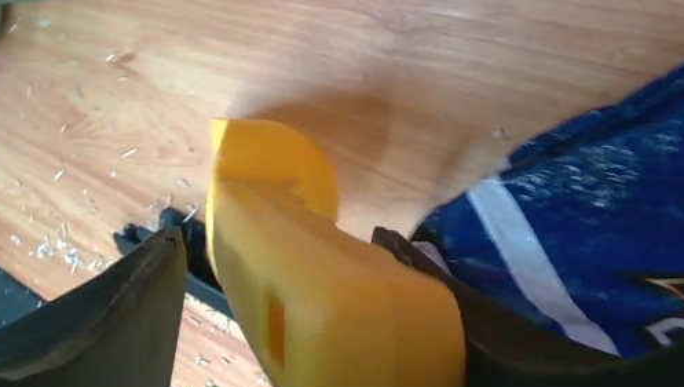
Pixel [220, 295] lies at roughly 303 millimetres from the camera.
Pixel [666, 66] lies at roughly 185 millimetres from the camera.
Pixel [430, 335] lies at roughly 84 millimetres from the camera.
